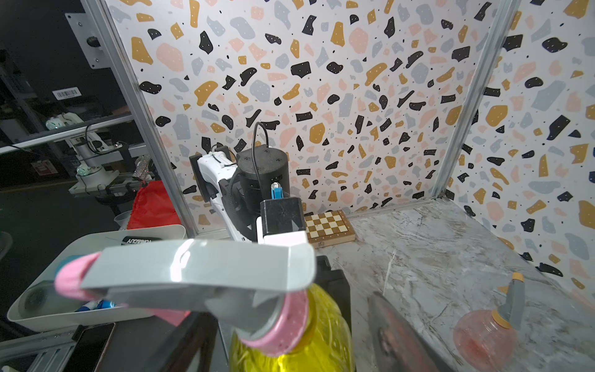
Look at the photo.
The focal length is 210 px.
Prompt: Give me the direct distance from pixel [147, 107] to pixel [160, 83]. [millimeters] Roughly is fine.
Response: Approximately 69 millimeters.

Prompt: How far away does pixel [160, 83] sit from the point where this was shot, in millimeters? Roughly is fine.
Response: Approximately 533 millimeters.

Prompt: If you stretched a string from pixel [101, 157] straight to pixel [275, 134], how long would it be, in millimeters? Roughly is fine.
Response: Approximately 526 millimeters.

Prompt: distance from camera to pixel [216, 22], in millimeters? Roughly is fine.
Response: Approximately 501 millimeters.

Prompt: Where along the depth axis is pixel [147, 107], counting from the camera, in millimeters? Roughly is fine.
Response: Approximately 549 millimeters.

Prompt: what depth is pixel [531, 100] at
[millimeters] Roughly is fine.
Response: Approximately 570 millimeters.

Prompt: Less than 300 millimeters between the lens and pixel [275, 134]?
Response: No.

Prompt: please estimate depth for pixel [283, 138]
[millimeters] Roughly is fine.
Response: Approximately 675 millimeters.

